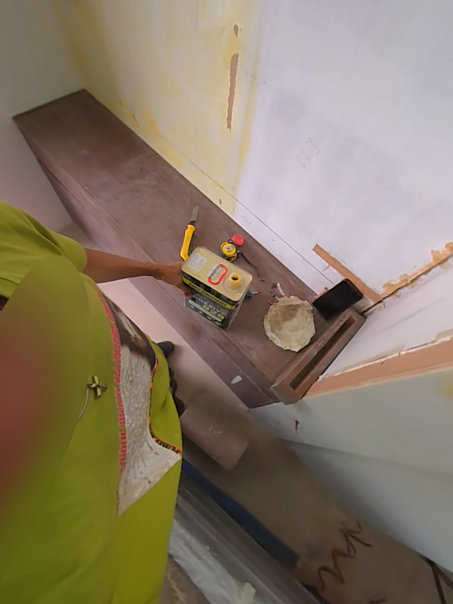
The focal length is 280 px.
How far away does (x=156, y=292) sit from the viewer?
1271 millimetres

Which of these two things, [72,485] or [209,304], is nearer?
[72,485]

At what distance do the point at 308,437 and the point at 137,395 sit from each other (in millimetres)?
796

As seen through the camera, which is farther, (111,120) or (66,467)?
(111,120)

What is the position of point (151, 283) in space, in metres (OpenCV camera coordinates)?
(-0.330, -0.079, 1.219)

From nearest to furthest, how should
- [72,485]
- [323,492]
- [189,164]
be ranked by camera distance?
[72,485] < [189,164] < [323,492]

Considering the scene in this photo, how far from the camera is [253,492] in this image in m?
1.384

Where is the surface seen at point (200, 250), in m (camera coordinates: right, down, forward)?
(-0.068, -0.136, 0.733)

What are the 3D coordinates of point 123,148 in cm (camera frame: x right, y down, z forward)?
(-44.8, -66.6, 120.9)

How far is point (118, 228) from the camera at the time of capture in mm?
1068

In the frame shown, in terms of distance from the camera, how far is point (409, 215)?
1.988 feet

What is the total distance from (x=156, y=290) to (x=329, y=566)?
145.3 cm

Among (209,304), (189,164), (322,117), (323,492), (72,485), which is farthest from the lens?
(323,492)

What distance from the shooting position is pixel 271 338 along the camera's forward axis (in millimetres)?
915

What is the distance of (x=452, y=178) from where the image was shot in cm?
50.8

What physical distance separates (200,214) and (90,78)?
2.561ft

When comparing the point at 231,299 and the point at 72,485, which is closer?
the point at 72,485

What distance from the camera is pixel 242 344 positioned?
2.959 feet

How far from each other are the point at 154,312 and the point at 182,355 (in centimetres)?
32.8

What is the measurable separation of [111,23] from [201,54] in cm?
43.6

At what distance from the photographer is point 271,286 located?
0.994 metres

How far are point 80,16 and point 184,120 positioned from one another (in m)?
0.531

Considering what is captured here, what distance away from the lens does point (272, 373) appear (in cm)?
87.4
